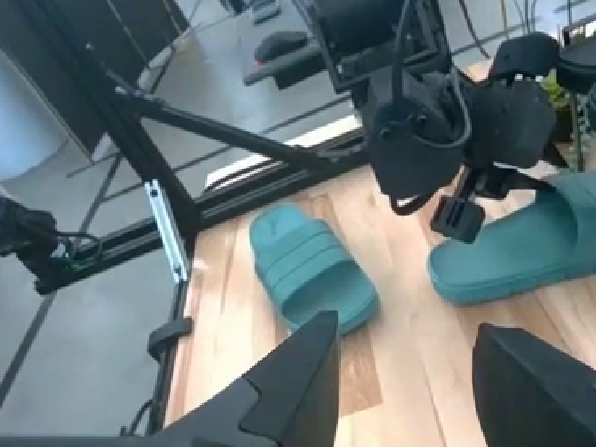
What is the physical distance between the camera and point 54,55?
2.214 ft

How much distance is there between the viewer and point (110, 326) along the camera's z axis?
2315 mm

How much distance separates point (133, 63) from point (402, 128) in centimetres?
470.9

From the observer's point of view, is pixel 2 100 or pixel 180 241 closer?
pixel 180 241

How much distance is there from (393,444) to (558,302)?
0.640ft

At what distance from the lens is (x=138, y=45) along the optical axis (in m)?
4.687

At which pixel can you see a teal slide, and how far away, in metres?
[572, 234], 0.452 metres

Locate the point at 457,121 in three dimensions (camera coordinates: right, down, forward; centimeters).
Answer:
(11.5, -7.3, 36.9)

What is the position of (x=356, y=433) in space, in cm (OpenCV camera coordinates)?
(5.1, 18.1, 44.5)

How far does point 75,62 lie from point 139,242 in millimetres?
285

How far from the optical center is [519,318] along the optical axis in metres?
0.458

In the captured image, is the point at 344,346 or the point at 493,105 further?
the point at 344,346

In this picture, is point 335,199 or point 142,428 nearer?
point 142,428

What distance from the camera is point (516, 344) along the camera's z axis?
83 millimetres

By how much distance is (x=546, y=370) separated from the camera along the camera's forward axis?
73 millimetres

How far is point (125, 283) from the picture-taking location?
2556 millimetres

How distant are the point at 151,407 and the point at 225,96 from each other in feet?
11.374

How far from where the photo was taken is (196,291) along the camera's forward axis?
0.717 meters
